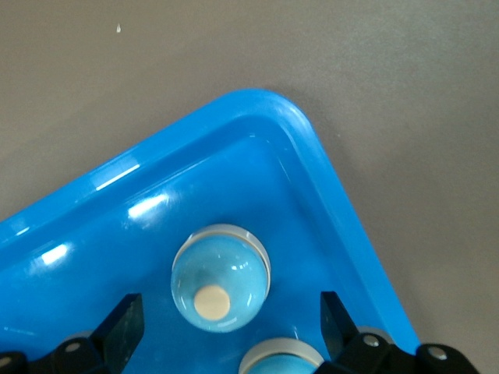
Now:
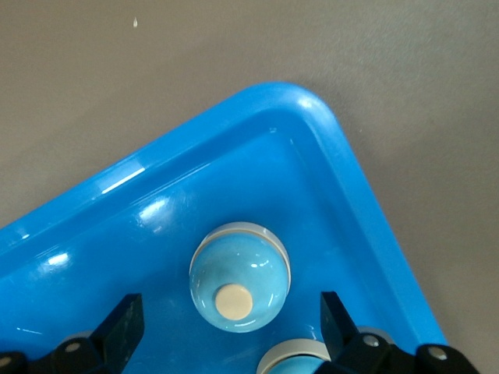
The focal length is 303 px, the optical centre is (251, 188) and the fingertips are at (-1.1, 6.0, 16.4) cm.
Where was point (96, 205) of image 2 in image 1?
[90, 201]
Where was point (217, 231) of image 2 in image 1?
[200, 232]
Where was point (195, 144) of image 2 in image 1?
[178, 147]
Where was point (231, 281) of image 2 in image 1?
[209, 282]
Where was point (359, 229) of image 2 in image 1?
[334, 233]
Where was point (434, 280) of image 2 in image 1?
[410, 280]
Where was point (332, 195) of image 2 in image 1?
[310, 199]
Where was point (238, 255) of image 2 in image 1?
[219, 257]
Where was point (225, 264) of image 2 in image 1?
[205, 266]
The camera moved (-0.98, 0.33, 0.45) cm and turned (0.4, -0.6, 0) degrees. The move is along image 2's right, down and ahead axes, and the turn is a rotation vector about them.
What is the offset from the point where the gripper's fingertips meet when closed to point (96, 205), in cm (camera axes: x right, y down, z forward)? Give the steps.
In image 1: (90, 201)
Lens distortion: small
Without the rotation = (90, 201) rotated by (-0.4, 0.6, 0) degrees = (94, 203)
Shift in x = 94 − 96 = -2 px, too small to triangulate
Depth by eye ≈ 16.9 cm
Right of the camera = (x − centre x) × depth / focal length = (96 − 251) × 16.9 / 303 = -8.6 cm
Down from the camera = (y − centre y) × depth / focal length = (205 − 188) × 16.9 / 303 = 0.9 cm
From the fingertips = (right, down, depth) − fingertips = (-8.6, 0.9, 16.9) − (-1.1, 6.0, 16.4) = (-7.5, -5.1, 0.5) cm
Would closing now pinch that exact spot? no
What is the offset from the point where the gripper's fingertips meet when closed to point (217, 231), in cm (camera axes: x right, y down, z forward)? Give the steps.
In image 1: (200, 232)
Lens distortion: small
Without the rotation = (200, 232) rotated by (-0.4, 0.6, 0) degrees = (203, 234)
Shift in x = 203 − 217 = -14 px
Pixels from centre = 203 − 251 = -48 px
Depth = (focal length × move right − pixels from centre × move ahead) / shift = (303 × (-0.98) − (-48) × 0.45) / (-14) = (-296.94 − (-21.6)) / (-14) = -275.34 / (-14) = 19.7 cm
Right of the camera = (x − centre x) × depth / focal length = (217 − 251) × 19.7 / 303 = -2.2 cm
Down from the camera = (y − centre y) × depth / focal length = (231 − 188) × 19.7 / 303 = 2.8 cm
From the fingertips = (right, down, depth) − fingertips = (-2.2, 2.8, 19.7) − (-1.1, 6.0, 16.4) = (-1.1, -3.2, 3.3) cm
Would closing now pinch that exact spot? no
